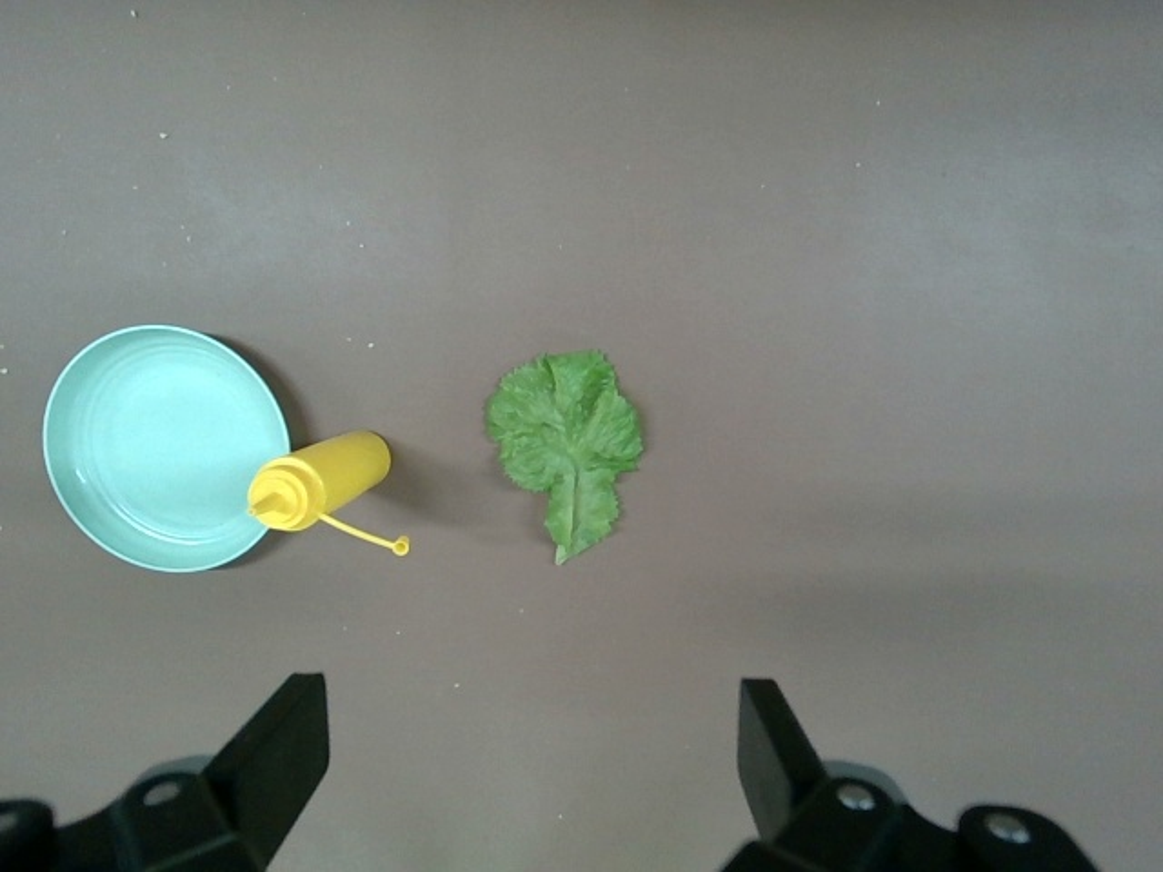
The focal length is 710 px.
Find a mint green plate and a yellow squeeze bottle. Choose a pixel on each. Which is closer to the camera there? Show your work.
Mint green plate: at (164, 426), depth: about 56.5 cm
Yellow squeeze bottle: at (297, 491), depth: about 42.5 cm
Compare the depths: 42.5 < 56.5
Closer to the camera: yellow squeeze bottle
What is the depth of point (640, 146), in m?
0.53
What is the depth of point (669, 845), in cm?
61.5
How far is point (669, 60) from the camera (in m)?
0.52
